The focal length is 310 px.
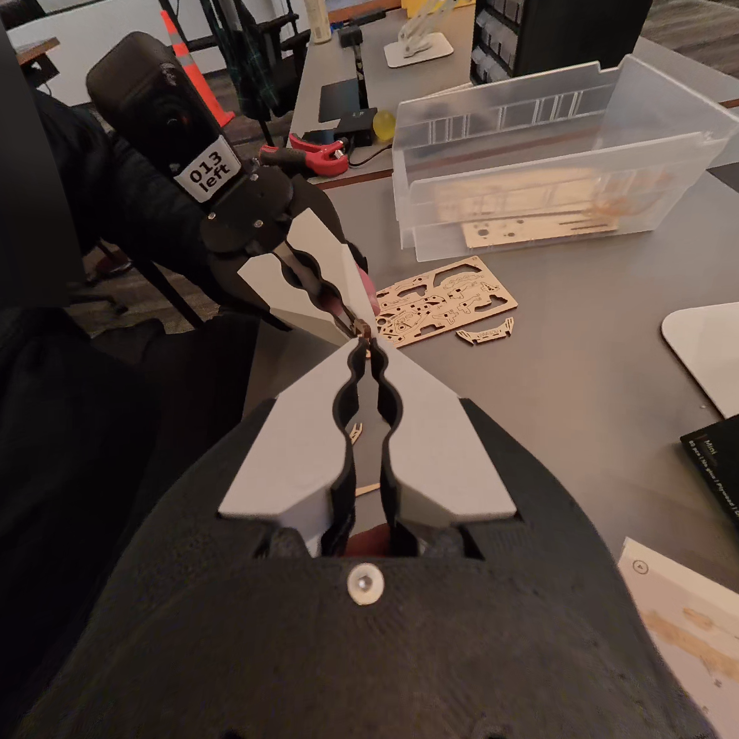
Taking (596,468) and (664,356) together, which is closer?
(596,468)

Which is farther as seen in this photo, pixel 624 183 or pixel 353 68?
pixel 353 68

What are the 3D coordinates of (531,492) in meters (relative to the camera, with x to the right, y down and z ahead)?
(0.036, 0.027, 0.068)

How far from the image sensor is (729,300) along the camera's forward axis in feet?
0.935

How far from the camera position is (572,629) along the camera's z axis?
4.5 centimetres

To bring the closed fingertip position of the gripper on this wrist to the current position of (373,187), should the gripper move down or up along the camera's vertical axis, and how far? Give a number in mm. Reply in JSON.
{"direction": "up", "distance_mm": 279}

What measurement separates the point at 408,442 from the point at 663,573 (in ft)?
0.603

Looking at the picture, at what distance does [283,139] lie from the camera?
7.545 ft

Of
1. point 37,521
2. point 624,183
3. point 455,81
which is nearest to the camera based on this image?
point 37,521

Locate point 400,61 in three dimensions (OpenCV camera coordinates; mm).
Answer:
(80, -808, 812)

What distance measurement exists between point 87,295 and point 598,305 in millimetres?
2124

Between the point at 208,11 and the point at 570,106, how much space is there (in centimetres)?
216.2

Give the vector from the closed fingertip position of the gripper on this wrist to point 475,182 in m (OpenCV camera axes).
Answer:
(0.100, -0.163, 0.142)

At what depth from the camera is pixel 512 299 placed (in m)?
0.321

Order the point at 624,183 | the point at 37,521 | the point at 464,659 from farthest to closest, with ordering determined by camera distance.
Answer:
1. the point at 624,183
2. the point at 37,521
3. the point at 464,659

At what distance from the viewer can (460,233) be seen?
34.7 cm

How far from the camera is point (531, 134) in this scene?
0.432 m

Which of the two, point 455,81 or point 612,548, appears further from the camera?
point 455,81

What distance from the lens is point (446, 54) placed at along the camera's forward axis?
780mm

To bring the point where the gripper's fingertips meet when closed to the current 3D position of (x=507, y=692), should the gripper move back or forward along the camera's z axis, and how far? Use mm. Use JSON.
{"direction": "back", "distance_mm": 113}

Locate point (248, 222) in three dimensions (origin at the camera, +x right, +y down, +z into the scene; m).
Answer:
(-0.080, -0.097, 0.205)

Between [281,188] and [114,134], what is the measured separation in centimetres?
23.3

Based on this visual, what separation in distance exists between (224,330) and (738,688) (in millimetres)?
467

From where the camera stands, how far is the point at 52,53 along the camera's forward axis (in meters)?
3.348

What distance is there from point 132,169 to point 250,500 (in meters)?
0.383

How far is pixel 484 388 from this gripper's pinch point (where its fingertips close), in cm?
16.4

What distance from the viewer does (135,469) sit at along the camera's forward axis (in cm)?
26.8
